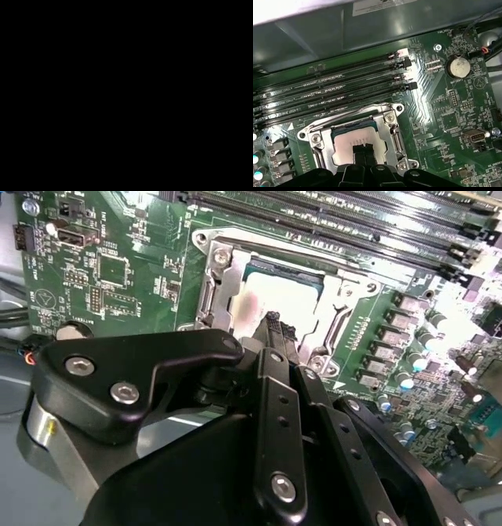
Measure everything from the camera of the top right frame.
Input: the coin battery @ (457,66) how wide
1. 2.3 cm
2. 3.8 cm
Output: 1
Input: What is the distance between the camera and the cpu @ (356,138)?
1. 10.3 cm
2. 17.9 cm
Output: 2
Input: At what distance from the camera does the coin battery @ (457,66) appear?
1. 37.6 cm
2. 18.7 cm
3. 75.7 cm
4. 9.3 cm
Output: 2
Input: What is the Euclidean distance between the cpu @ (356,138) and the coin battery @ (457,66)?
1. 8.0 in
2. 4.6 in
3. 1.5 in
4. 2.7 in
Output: 2
